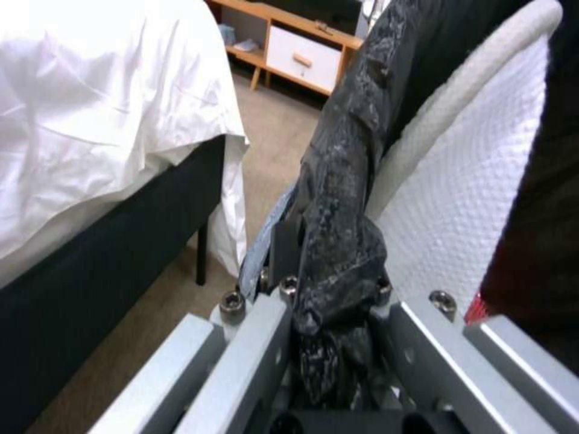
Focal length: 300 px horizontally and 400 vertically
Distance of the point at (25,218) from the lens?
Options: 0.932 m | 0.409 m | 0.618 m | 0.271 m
0.271 m
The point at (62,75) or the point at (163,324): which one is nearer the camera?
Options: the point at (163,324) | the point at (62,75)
the point at (62,75)
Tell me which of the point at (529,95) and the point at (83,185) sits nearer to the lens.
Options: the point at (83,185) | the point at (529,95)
the point at (529,95)
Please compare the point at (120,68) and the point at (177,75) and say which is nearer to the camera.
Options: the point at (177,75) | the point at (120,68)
the point at (120,68)
